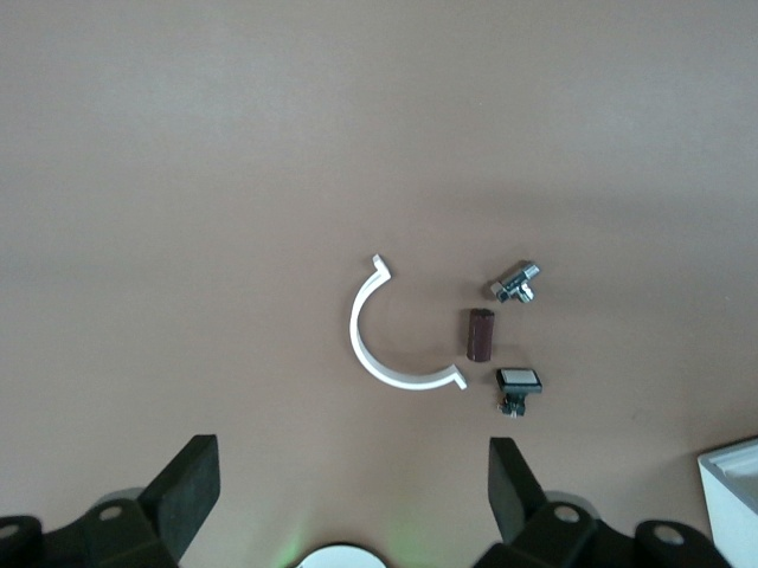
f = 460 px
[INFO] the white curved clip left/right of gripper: right
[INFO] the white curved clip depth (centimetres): 58
